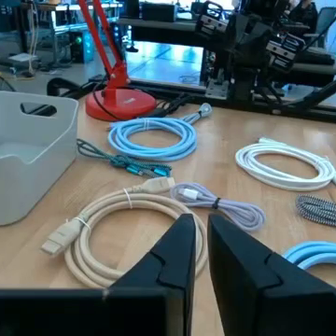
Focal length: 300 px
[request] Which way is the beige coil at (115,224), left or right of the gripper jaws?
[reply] For alignment with the beige coil at (115,224), the direction of travel is left.
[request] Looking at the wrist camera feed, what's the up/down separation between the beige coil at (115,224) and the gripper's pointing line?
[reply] Relative to where the jaws point in the wrist view, the beige coil at (115,224) is 109 mm down.
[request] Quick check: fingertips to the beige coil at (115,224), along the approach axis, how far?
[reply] The gripper's remaining advance to be level with the beige coil at (115,224) is 189 mm.
